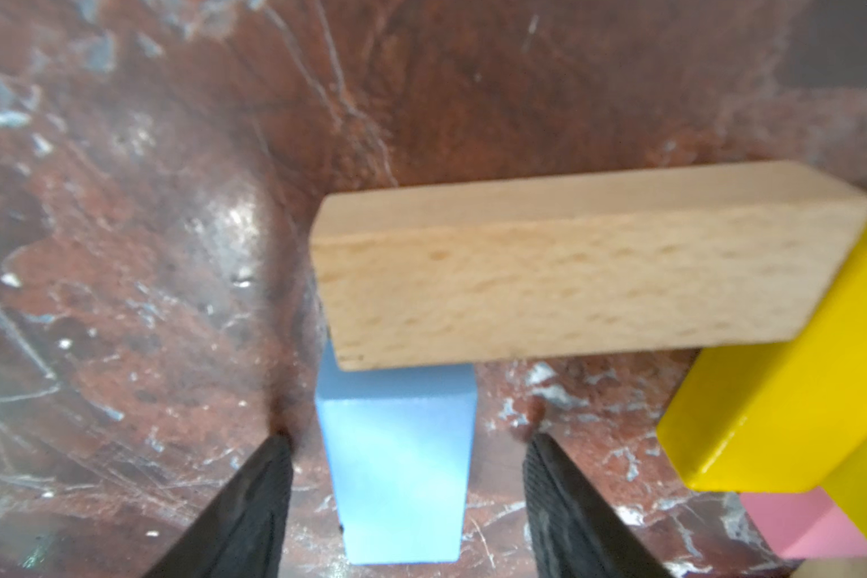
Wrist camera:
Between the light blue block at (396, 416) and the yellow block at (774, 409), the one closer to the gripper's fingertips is the light blue block.
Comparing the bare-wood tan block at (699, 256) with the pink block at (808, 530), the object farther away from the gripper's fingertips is the pink block.
